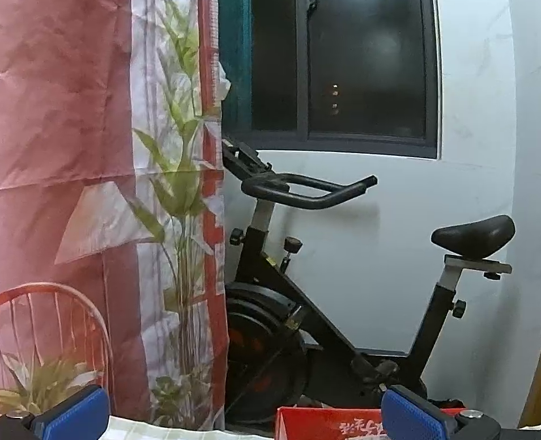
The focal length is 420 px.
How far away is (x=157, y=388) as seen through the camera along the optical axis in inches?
35.29

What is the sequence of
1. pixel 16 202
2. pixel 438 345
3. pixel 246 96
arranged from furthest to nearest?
pixel 246 96, pixel 438 345, pixel 16 202

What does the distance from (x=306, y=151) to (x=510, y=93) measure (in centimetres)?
76.9

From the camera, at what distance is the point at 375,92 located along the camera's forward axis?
1.520 meters

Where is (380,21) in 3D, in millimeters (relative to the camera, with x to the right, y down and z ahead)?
(425, -780, 1480)

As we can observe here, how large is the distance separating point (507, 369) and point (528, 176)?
0.609 metres

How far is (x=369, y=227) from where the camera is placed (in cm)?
146.0

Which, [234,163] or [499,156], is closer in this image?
[234,163]

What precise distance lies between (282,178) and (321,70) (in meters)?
0.543

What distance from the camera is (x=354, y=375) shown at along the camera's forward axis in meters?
1.265

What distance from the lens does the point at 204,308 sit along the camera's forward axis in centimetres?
109.2

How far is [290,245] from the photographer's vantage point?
1.258 meters

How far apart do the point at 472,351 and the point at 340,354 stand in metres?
0.564

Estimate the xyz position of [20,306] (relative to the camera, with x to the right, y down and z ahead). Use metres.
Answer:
(-0.362, 0.114, 0.530)

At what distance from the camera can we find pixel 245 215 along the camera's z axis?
1370 mm

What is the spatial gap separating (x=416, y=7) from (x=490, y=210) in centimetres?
81.0

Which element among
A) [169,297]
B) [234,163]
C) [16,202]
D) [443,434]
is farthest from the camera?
[234,163]

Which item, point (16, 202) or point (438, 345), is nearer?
point (16, 202)

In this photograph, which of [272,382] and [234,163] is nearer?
[234,163]

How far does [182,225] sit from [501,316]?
1.107m

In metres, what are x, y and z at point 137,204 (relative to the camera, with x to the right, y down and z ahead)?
(-0.261, -0.034, 0.812)

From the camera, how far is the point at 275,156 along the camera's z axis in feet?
5.081

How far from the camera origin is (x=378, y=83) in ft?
4.968
